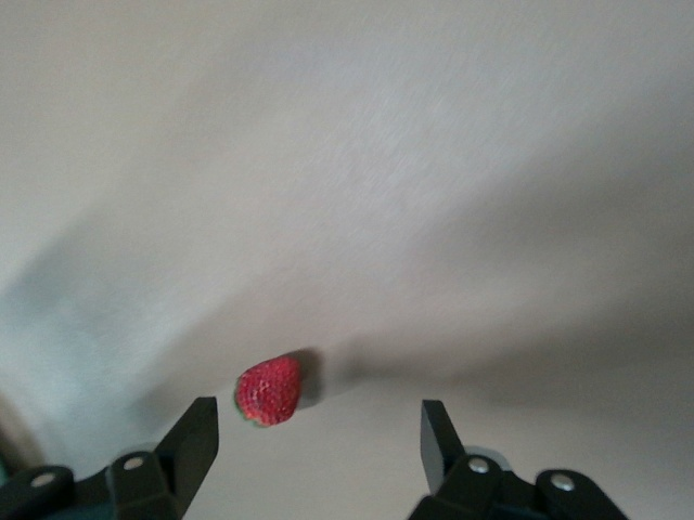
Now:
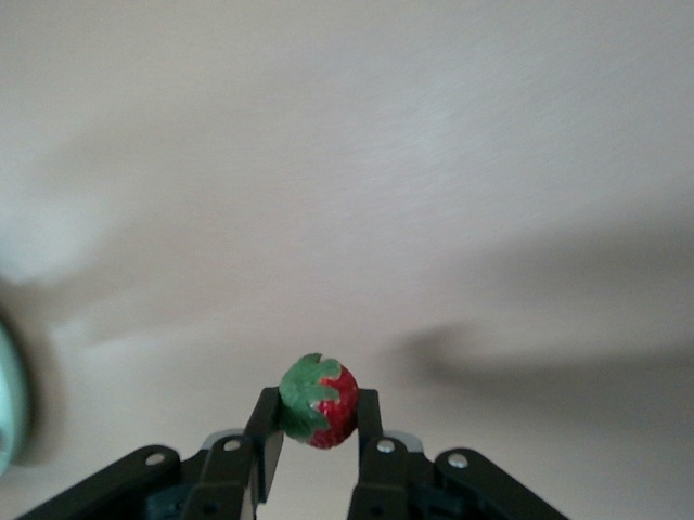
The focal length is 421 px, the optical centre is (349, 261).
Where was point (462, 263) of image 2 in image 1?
[437, 269]
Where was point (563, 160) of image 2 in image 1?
[526, 131]
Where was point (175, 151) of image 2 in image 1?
[104, 201]
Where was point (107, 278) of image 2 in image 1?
[62, 353]
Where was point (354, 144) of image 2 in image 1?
[291, 157]
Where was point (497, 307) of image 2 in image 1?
[485, 311]
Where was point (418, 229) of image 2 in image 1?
[380, 239]
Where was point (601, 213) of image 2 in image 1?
[582, 183]
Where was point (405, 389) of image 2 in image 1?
[402, 421]
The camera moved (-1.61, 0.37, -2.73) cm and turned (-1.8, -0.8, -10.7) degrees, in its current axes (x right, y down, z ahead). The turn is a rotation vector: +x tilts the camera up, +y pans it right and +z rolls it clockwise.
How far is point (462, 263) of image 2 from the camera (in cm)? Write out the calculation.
Same point in image 1: (437, 269)
Lens distortion: small
With the camera's turn undone = (437, 269) rotated by (1.8, 0.8, 10.7) degrees = (441, 273)
Shift in x = 441 - 462 = -21 px
Pixels from centre = 441 - 349 = 92 px
Depth = (focal length * move right - pixels from centre * move ahead) / shift = (421 * (-1.61) - 92 * (-2.73)) / (-21) = (-677.81 - (-251.16)) / (-21) = -426.65 / (-21) = 20.3 cm
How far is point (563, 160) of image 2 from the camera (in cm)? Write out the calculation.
Same point in image 1: (526, 131)
Lens distortion: small
With the camera's turn undone = (526, 131) rotated by (1.8, 0.8, 10.7) degrees = (557, 152)
Shift in y = 152 - 160 = -8 px, too small to triangulate
Depth by eye ~ 17.7 cm
